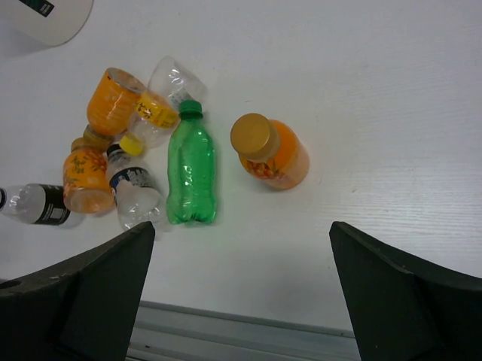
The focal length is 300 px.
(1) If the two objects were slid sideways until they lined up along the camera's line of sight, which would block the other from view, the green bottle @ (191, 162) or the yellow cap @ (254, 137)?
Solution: the yellow cap
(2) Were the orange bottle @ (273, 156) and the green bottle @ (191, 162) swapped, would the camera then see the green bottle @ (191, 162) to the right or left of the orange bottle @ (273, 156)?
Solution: right
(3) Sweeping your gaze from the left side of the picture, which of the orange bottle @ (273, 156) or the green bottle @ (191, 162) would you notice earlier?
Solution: the green bottle
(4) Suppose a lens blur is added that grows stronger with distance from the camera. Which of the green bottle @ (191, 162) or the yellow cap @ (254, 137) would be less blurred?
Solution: the yellow cap
